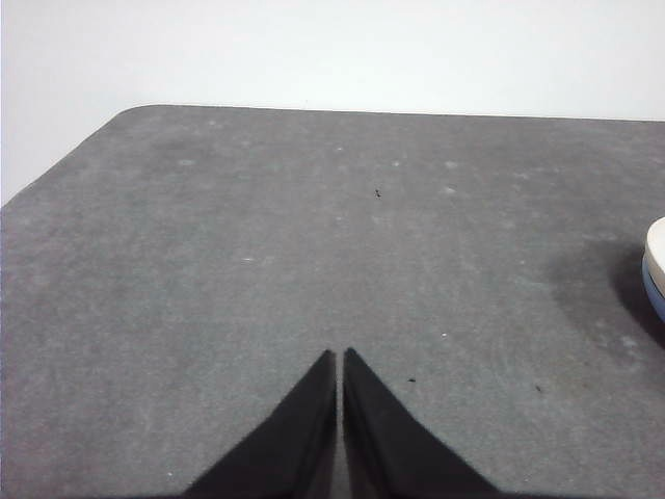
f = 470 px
Q: Report the depth value at the spot at pixel (x=507, y=300).
A) 338 mm B) 515 mm C) 1197 mm D) 785 mm
A: A
Q: If you measured straight from the spot at pixel (x=204, y=449) to the spot at pixel (x=401, y=178) with a ruler, what would you get?
A) 352 mm B) 599 mm
A: A
Q: How far does the camera sit from the spot at pixel (x=401, y=178)?
A) 134 mm B) 260 mm C) 506 mm D) 986 mm
A: C
Q: Is the spot at pixel (x=273, y=331) out past 200 mm from the camera?
A) Yes B) No
A: A
Q: From where this photo was taken, how far away is the spot at pixel (x=43, y=319)?
A) 211 mm B) 431 mm C) 616 mm D) 301 mm
A: D
Q: Judging from the image, how far is the spot at pixel (x=330, y=369) from the spot at pixel (x=273, y=331)?
A) 198 mm B) 123 mm C) 319 mm D) 513 mm
A: A
Q: Along the viewing direction, how far away is the spot at pixel (x=457, y=19)?
A) 629 mm B) 308 mm
A: A
